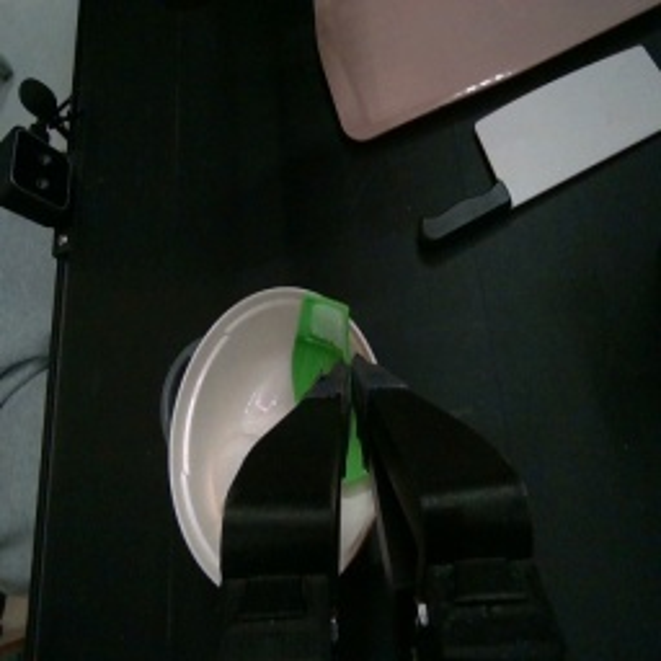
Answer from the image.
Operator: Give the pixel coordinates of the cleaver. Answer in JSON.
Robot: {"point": [553, 143]}
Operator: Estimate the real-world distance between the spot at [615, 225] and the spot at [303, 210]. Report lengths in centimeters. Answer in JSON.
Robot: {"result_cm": 19.8}
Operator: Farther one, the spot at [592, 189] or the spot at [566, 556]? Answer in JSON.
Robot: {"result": "spot at [592, 189]"}
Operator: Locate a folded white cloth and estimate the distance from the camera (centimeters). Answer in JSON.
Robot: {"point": null, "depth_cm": null}
